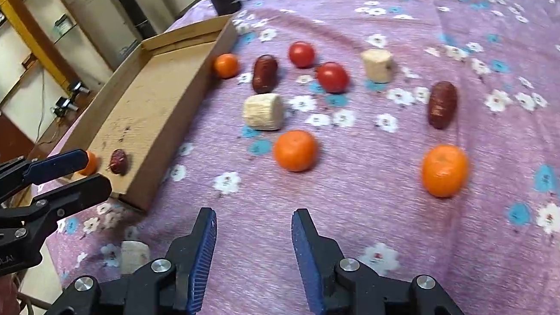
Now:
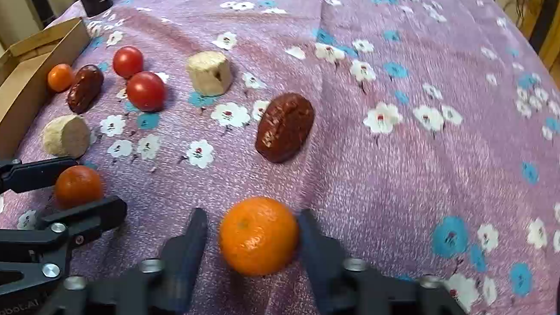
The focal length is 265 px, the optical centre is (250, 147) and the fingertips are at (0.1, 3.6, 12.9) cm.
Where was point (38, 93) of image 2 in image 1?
[206, 78]
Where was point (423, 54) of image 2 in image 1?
[516, 53]
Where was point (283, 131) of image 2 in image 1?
[445, 106]
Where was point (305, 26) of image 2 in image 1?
[434, 31]
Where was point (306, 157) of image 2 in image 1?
[457, 126]
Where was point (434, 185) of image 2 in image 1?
[533, 146]
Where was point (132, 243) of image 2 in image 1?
[347, 186]
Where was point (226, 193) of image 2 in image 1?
[412, 148]
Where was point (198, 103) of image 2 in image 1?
[373, 87]
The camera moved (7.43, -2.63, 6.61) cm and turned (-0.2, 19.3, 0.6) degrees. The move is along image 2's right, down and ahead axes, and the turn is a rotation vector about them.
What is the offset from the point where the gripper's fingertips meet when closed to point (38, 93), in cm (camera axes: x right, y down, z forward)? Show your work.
Same point in image 1: (206, 78)
Lens distortion: too large to triangulate
Estimated depth ≈ 21.3 cm
Right of the camera ≈ -22.9 cm
Down from the camera ≈ -5.8 cm
Offset = (right, down, depth) − fingertips = (-22.9, -5.8, 21.3) − (0.1, 3.6, 12.9) = (-23.0, -9.4, 8.4) cm
Between the fingers? no
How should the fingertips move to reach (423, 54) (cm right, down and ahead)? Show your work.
Same point in image 1: (516, 53)
Lens distortion: too large to triangulate
Estimated depth ≈ 21.2 cm
Right of the camera ≈ 17.2 cm
Down from the camera ≈ -9.3 cm
Offset = (right, down, depth) − fingertips = (17.2, -9.3, 21.2) − (0.1, 3.6, 12.9) = (17.1, -12.9, 8.3) cm
Between the fingers? no
